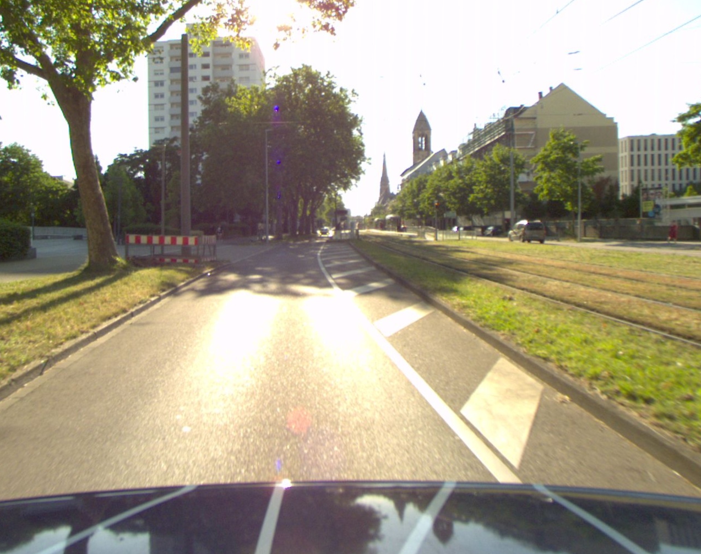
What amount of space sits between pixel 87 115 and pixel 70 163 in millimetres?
1275

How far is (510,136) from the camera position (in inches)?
2998

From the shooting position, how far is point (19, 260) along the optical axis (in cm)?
1773

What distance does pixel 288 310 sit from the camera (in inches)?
374

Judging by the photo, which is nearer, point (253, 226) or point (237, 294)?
point (237, 294)

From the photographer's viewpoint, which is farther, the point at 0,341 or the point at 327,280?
the point at 327,280

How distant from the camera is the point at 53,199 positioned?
2486 inches

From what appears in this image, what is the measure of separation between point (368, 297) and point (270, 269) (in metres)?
7.01

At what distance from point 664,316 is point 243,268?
1302cm

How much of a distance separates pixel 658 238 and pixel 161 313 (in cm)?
4447

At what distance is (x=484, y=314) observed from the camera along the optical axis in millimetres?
8252

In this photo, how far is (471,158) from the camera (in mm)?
81427

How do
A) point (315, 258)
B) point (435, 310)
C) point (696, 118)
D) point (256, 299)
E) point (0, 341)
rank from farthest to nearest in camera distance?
point (696, 118)
point (315, 258)
point (256, 299)
point (435, 310)
point (0, 341)

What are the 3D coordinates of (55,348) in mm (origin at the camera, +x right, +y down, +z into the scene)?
(-3821, 929, 6051)

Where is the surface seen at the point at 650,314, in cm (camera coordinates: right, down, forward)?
(442, 51, 844)

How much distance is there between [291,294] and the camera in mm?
11566

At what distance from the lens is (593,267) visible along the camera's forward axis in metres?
16.9

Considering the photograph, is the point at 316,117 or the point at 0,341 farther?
the point at 316,117

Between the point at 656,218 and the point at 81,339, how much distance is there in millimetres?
48831

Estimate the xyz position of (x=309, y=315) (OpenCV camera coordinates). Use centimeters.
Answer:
(-82, 67, 905)

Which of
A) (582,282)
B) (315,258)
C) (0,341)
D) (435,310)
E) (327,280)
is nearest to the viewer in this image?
(0,341)

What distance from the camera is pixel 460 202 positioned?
268 feet

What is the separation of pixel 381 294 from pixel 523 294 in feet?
9.41
